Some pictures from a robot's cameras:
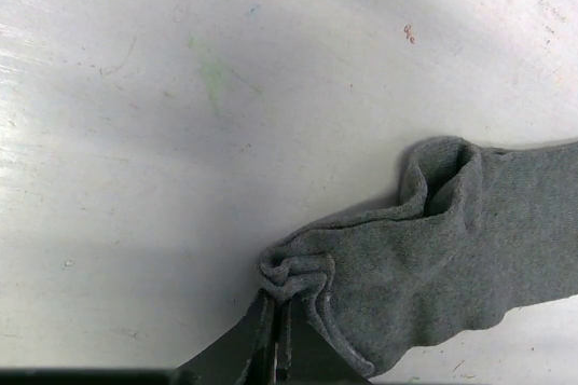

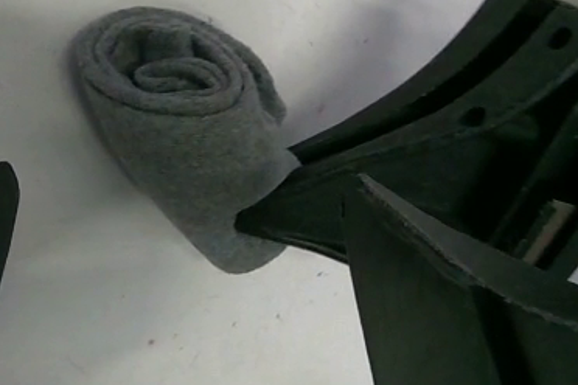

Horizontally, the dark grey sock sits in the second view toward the left.
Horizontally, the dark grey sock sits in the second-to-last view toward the right.
